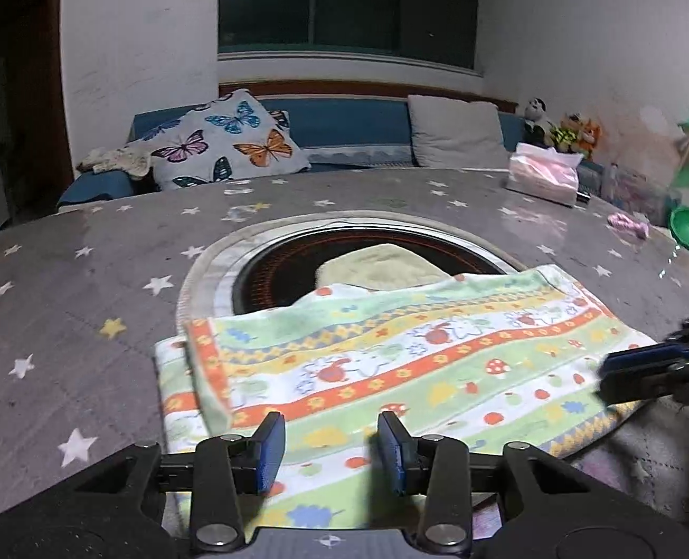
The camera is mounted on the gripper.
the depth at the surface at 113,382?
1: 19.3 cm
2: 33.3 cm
1
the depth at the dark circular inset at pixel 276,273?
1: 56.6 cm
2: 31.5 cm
2
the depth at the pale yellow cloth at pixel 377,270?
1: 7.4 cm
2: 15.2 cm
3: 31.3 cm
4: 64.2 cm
3
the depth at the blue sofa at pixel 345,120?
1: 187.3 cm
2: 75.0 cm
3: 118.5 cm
1
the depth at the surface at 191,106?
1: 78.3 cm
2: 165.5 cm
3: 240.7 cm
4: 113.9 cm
2
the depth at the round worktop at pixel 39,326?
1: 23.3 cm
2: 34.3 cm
1
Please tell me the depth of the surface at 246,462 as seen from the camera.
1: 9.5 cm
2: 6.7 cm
1
